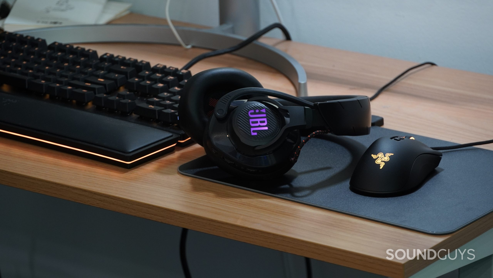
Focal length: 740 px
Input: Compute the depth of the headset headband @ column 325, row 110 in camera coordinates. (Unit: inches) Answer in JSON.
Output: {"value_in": 32.1}
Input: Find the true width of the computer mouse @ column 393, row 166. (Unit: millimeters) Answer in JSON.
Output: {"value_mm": 65}
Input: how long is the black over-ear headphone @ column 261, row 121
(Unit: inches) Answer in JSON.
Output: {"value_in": 8.1}
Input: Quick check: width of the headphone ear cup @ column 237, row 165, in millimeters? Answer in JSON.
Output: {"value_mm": 92}
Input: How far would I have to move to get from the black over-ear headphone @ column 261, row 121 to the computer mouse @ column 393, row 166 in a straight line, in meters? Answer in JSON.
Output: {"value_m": 0.148}
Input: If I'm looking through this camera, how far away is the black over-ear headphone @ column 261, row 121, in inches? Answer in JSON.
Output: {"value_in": 31.0}
